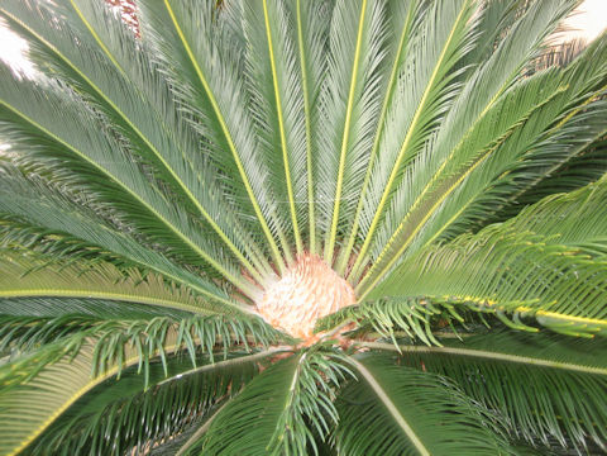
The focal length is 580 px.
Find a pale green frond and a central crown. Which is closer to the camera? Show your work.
Pale green frond: at (458, 170), depth: about 167.8 cm
Central crown: at (305, 297), depth: about 186.6 cm
Comparison: 167.8 < 186.6
Closer: pale green frond
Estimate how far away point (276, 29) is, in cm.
193.0
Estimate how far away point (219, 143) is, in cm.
199.0
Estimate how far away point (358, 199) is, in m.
2.092
